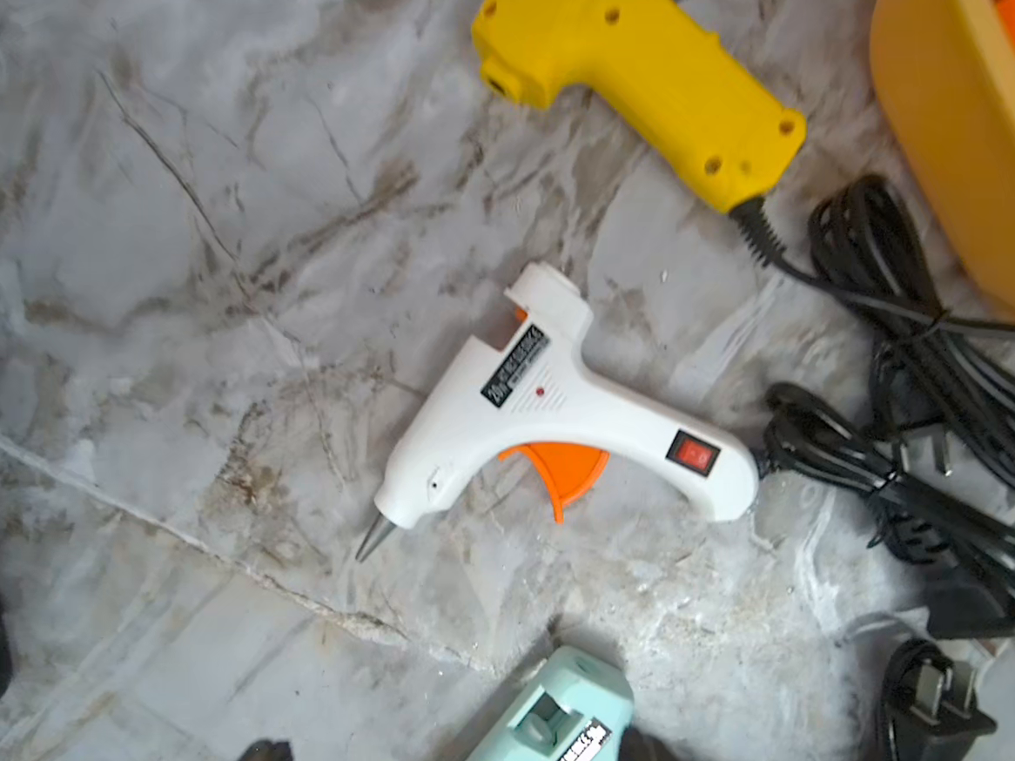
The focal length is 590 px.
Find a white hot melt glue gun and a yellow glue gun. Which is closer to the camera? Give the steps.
White hot melt glue gun: at (517, 398), depth ≈ 21.2 cm
Yellow glue gun: at (593, 28), depth ≈ 19.1 cm
Depths: 19.1 < 21.2
Closer to the camera: yellow glue gun
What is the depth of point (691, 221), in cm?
21.6
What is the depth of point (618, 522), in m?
0.233
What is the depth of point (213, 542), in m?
0.259
